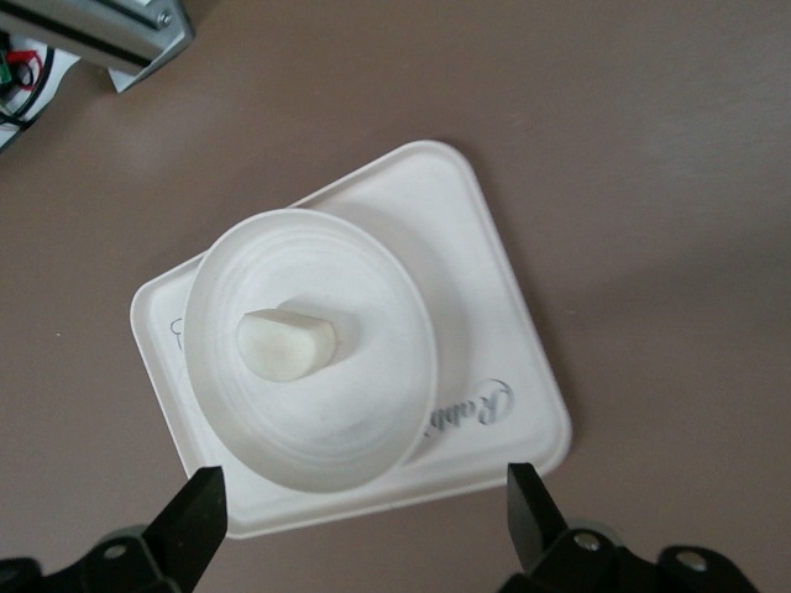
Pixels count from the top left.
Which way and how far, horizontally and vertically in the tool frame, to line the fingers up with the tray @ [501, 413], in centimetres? right 7.6 cm, down 2.8 cm
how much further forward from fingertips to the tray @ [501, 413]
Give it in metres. about 0.133 m
